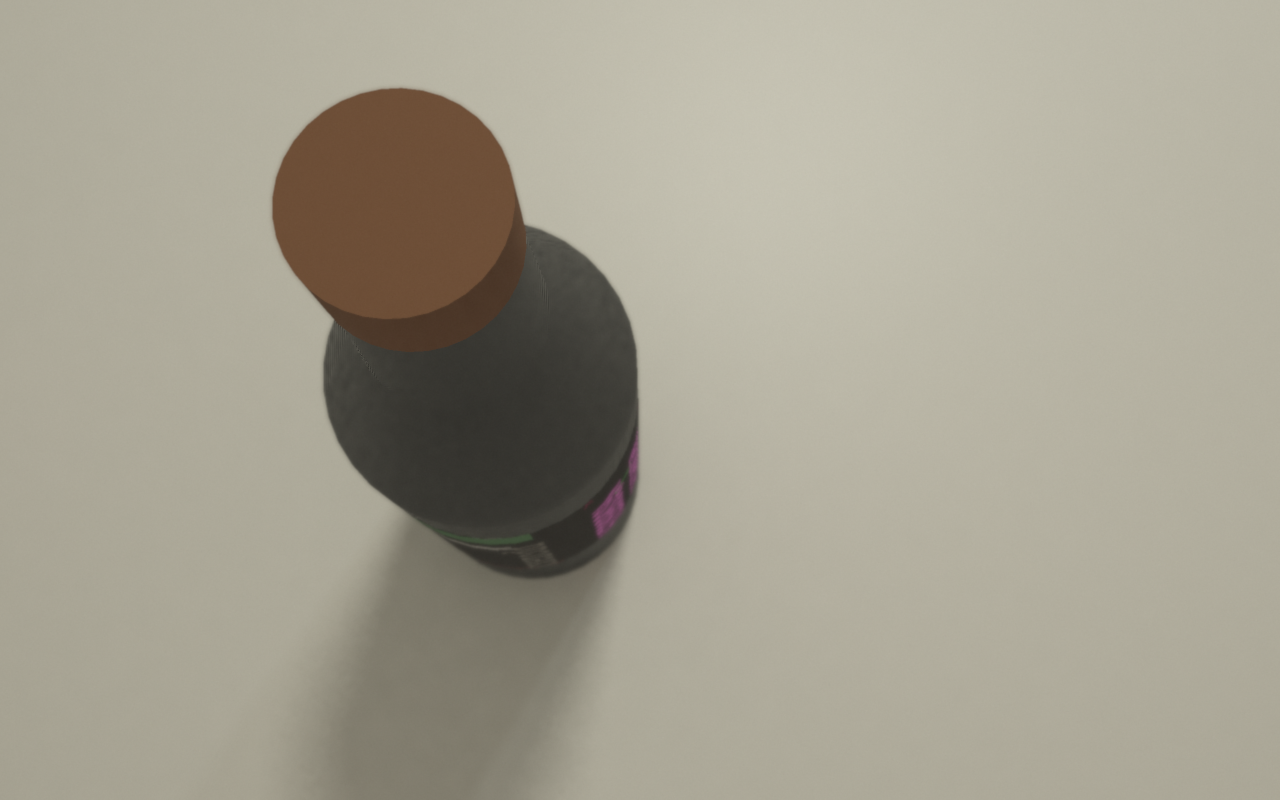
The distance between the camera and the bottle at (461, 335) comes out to 0.18 meters.
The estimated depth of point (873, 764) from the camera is 0.38 meters.
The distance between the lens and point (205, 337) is 0.40 meters.
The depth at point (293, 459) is 0.40 meters.
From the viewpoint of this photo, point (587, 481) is 0.25 meters away.
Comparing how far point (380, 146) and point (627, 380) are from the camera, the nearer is point (380, 146).
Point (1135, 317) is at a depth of 0.40 meters.
